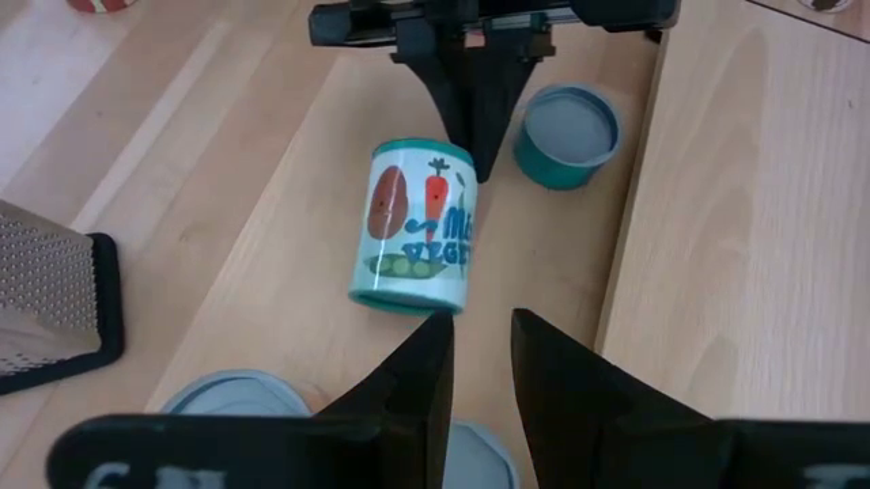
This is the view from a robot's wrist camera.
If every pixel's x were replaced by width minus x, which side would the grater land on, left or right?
right
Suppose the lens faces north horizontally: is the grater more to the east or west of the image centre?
west
